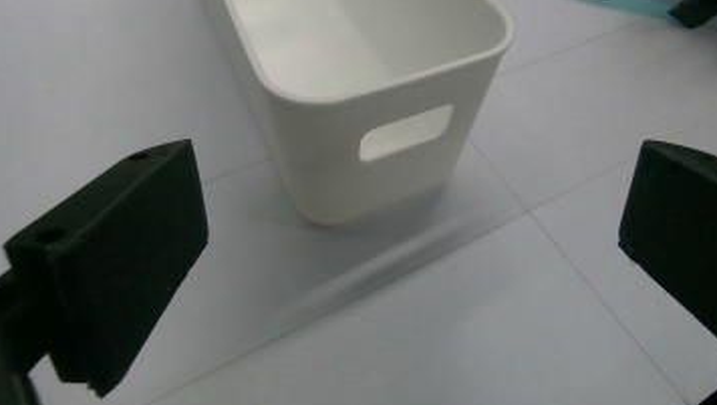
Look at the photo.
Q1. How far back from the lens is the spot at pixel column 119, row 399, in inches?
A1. 7.1 inches

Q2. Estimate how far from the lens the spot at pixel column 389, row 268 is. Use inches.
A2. 8.3 inches

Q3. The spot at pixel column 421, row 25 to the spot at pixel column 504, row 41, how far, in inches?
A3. 3.0 inches

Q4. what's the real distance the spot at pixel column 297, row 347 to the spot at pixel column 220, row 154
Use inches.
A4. 4.5 inches

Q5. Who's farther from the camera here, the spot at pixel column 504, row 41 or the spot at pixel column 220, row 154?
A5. The spot at pixel column 220, row 154

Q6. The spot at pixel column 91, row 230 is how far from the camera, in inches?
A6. 2.5 inches

